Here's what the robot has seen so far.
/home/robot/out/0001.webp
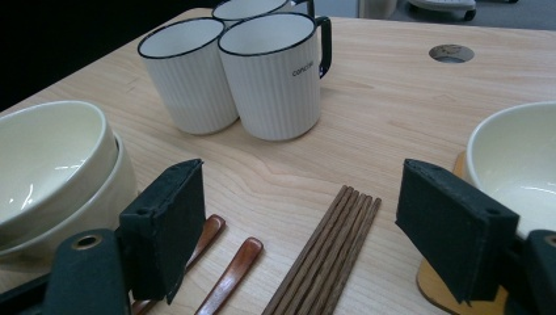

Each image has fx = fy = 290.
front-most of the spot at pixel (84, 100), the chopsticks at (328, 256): the chopsticks at (328, 256)
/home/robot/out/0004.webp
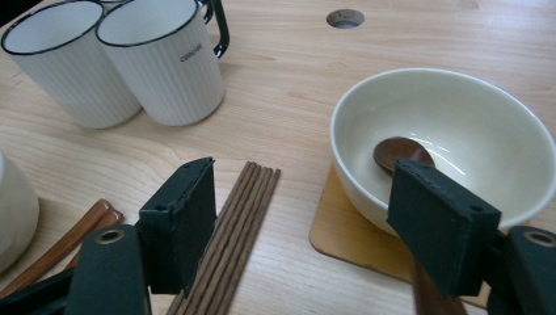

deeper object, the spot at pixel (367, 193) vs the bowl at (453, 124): the bowl at (453, 124)
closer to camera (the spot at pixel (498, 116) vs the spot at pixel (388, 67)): the spot at pixel (498, 116)
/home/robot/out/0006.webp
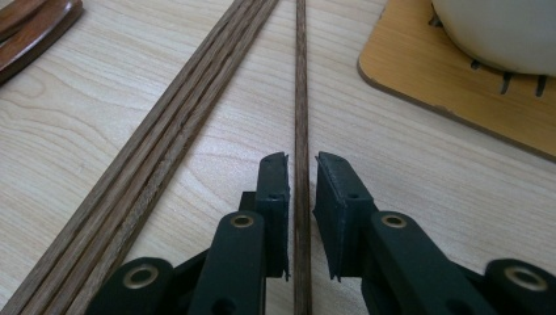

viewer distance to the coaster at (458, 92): 133mm
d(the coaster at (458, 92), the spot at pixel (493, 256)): 73mm
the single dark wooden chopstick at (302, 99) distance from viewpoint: 135mm
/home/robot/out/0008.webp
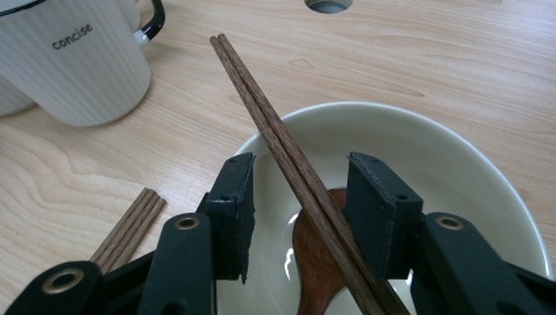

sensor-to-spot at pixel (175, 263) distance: 56mm
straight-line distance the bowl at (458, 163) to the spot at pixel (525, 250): 39mm
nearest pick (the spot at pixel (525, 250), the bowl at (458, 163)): the spot at pixel (525, 250)
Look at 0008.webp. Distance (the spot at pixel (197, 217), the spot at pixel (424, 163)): 112mm
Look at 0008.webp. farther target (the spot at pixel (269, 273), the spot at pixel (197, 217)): the spot at pixel (269, 273)
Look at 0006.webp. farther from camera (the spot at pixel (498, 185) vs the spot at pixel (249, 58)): the spot at pixel (249, 58)
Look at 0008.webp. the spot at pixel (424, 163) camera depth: 135mm
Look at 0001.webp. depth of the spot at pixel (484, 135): 169mm
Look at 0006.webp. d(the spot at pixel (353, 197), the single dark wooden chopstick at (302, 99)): 72mm
